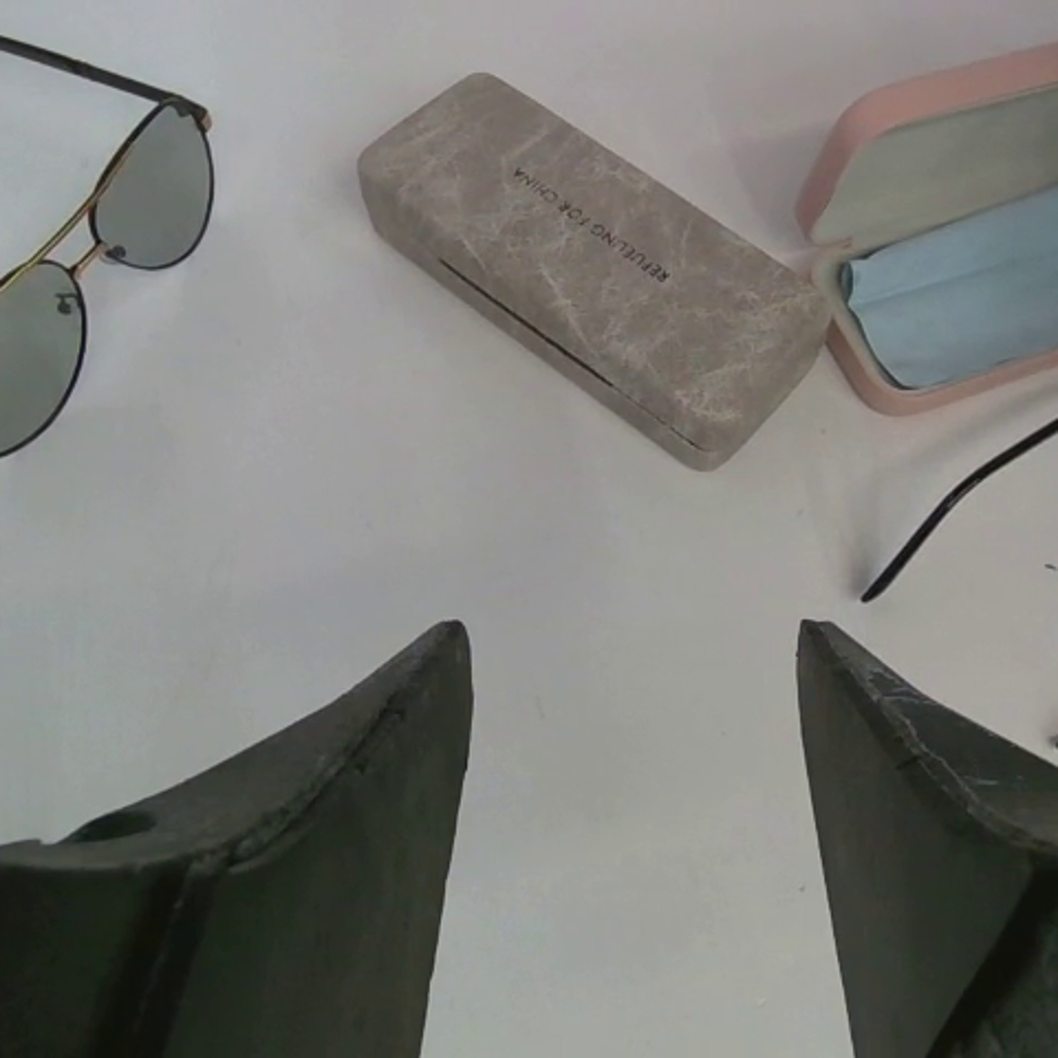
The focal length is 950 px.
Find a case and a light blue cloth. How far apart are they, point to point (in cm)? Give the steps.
Case: pixel (596, 265), depth ~ 30.4 cm
Light blue cloth: pixel (1050, 270), depth ~ 35.9 cm
Offset in the image plane ~ 17.0 cm
Depth offset = 35.9 - 30.4 = 5.5 cm
Straight-line distance = sqrt(offset in the image plane**2 + depth offset**2) = sqrt(17.0**2 + 5.5**2) = 17.9 cm
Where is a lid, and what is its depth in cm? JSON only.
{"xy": [966, 137], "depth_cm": 29.9}
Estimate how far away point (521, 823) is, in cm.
26.3
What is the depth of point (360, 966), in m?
0.09
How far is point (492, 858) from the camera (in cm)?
25.8
